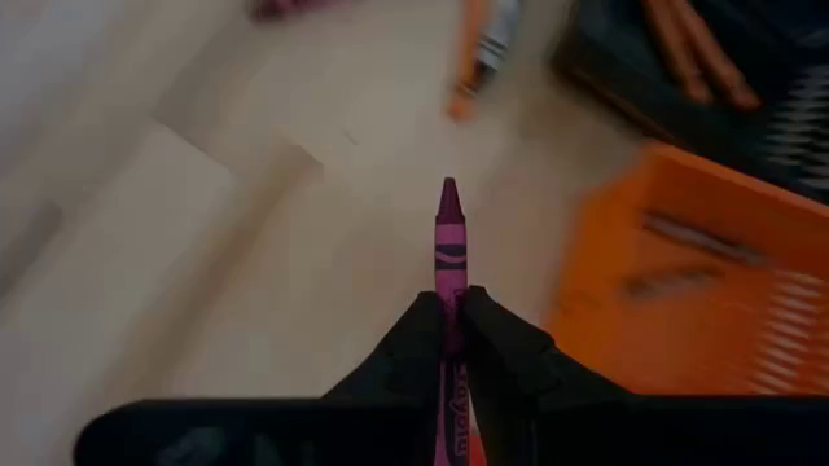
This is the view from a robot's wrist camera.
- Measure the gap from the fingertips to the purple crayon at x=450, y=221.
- My estimate: 2.5 centimetres.
